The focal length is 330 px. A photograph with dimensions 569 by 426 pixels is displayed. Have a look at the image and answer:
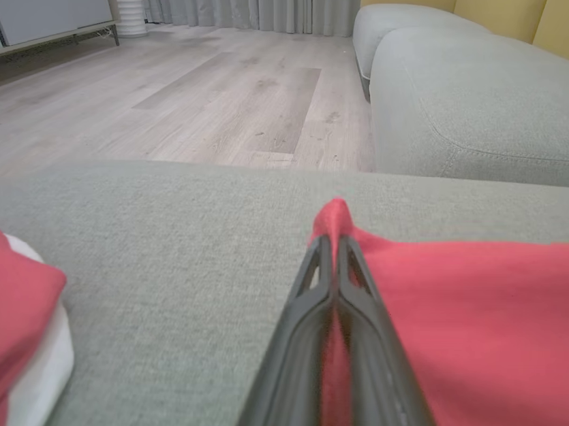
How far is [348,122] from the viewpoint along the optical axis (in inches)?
53.06

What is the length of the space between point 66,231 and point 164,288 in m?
0.094

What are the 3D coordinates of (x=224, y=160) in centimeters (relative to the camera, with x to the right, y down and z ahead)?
(-18.2, -16.2, 108.0)

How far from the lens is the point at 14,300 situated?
141 mm

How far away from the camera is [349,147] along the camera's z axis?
1155mm

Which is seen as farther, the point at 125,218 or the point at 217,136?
the point at 217,136

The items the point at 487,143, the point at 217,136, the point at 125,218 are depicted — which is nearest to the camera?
the point at 125,218

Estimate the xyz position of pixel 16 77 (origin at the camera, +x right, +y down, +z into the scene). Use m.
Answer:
(-1.358, -0.692, 1.847)

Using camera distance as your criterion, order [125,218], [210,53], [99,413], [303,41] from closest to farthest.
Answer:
[99,413] < [125,218] < [210,53] < [303,41]

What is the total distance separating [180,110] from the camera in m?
1.442

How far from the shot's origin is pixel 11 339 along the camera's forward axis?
12.4 centimetres

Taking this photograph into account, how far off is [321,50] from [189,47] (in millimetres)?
950

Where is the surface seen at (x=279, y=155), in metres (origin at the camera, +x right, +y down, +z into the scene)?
(-0.014, -0.188, 1.108)

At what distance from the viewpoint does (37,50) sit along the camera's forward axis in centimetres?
234.3

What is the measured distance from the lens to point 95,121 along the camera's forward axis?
1.349m

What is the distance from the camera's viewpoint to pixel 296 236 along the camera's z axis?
202mm

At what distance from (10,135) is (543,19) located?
1.955 m

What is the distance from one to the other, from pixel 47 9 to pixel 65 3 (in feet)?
0.496

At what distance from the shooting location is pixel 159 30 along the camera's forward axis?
3094mm

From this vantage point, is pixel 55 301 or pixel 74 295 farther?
pixel 74 295

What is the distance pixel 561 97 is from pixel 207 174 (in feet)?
1.871

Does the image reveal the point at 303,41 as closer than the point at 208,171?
No

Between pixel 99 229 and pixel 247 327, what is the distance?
0.413 ft
